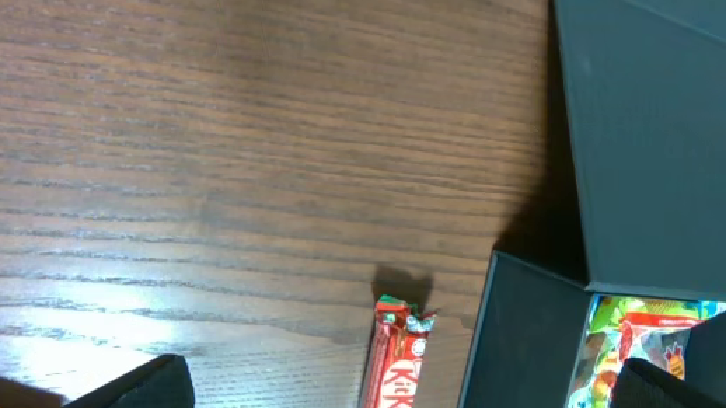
To grab the lid @ column 698, row 232, do I steer left or right? Answer in JSON.

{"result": "right"}

What advance is still needed to bring the fingertips level with the lid @ column 698, row 232 (cm)? Round it. Answer in JSON.

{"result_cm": 15}

